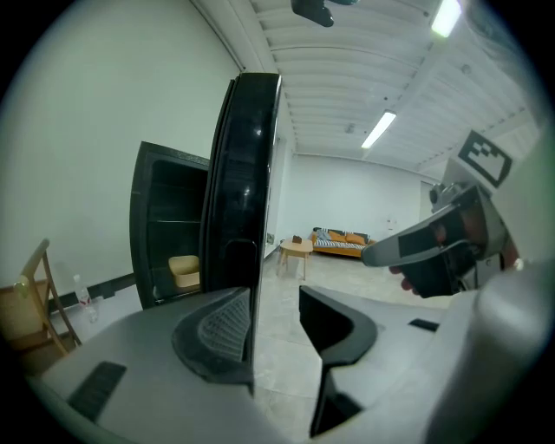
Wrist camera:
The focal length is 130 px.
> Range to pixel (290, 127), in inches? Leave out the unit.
100.0
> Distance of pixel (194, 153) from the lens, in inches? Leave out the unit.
34.1
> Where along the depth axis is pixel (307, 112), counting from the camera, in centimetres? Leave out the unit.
206.7
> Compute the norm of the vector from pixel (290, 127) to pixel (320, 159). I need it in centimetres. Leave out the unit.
141.5
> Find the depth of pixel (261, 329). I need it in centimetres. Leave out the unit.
91.4
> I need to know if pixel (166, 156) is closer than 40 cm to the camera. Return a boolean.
True
